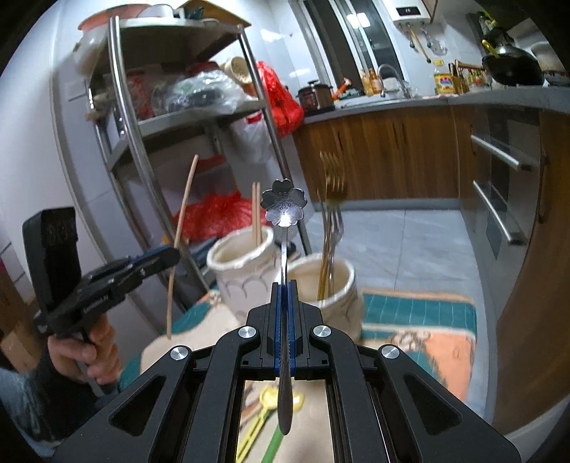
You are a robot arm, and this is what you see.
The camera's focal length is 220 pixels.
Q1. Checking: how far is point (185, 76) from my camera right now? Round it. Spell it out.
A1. Seventy-six centimetres

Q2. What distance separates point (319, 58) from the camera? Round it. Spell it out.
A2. One hundred sixty centimetres

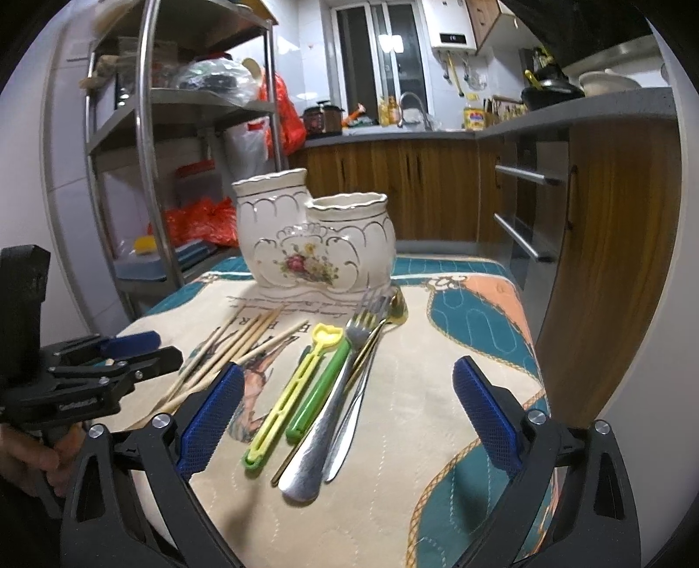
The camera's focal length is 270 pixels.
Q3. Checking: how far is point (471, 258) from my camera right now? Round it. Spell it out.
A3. Thirty-four centimetres

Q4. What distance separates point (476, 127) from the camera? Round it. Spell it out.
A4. One hundred forty-four centimetres

